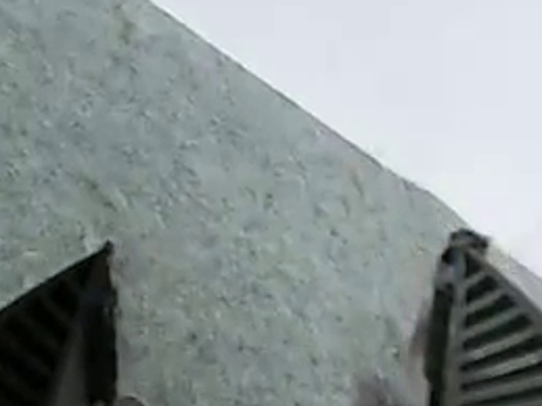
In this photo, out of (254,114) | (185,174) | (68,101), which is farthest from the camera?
(254,114)

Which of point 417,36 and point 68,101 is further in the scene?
point 417,36

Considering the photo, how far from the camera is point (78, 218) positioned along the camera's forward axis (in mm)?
322

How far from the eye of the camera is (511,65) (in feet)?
1.736

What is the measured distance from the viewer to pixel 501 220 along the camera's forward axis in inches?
24.16

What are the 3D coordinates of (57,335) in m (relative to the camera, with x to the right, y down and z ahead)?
(-0.027, 0.017, 0.117)

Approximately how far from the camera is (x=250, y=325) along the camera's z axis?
0.361m

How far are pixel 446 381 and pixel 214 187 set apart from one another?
30.4 cm

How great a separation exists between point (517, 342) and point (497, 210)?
509mm

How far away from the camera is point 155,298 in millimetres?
327

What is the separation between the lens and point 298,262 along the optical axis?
417mm

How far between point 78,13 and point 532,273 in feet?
1.214

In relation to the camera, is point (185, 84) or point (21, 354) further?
point (185, 84)

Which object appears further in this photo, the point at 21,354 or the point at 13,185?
the point at 13,185

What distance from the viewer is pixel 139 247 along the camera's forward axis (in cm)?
33.8

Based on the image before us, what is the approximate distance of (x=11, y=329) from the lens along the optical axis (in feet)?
0.375

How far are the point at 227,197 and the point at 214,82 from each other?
3.21 inches

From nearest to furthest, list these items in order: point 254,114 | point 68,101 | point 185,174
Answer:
point 68,101 < point 185,174 < point 254,114

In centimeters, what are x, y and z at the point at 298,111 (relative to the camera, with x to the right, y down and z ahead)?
(1.5, -5.0, 51.7)

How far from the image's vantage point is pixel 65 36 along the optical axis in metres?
0.386

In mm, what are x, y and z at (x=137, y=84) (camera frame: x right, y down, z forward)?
(-58, -52, 406)

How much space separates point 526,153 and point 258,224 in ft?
0.756

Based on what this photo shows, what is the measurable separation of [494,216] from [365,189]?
127 millimetres
